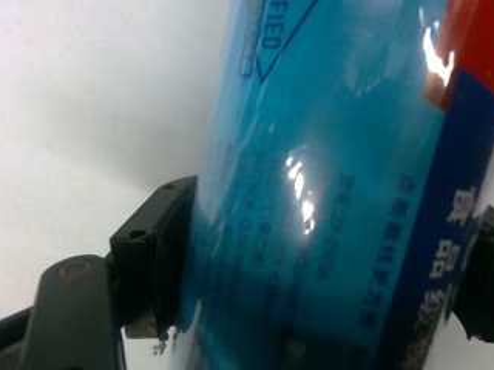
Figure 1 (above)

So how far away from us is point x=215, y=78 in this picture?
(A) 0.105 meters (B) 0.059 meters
(A)
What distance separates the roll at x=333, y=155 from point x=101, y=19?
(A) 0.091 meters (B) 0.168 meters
(A)
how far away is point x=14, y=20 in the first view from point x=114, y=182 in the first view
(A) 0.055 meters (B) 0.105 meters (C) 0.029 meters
(A)
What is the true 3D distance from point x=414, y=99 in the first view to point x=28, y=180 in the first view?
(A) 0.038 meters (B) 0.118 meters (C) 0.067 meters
(B)
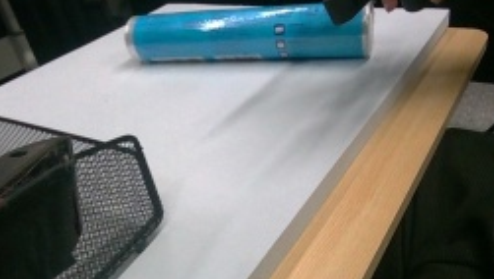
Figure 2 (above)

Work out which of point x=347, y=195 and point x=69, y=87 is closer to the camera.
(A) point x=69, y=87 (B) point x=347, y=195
(B)
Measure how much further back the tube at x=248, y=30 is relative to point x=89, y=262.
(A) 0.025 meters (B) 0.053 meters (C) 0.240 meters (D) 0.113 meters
(C)
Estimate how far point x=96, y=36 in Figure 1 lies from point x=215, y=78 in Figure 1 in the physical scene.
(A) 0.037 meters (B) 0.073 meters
(A)
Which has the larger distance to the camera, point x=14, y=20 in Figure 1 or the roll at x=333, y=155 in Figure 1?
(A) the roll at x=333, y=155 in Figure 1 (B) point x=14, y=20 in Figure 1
(B)
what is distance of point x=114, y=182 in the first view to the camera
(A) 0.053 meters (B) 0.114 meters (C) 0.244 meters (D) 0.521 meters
(B)
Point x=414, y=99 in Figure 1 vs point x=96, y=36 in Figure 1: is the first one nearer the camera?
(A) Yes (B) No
(A)
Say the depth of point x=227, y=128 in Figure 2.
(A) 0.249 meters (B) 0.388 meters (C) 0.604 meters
(B)
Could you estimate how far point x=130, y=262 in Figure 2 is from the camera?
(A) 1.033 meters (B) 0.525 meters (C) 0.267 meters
(C)
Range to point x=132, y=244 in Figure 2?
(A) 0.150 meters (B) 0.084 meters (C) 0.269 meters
(C)
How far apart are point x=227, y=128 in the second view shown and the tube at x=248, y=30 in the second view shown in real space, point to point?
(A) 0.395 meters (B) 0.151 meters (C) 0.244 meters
(B)
